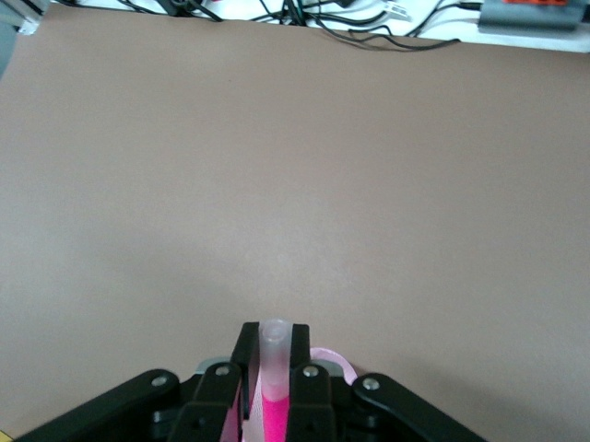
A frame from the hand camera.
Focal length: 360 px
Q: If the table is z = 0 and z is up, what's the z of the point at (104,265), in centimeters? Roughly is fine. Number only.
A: 0
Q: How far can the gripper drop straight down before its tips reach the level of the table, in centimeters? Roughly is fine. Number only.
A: 20
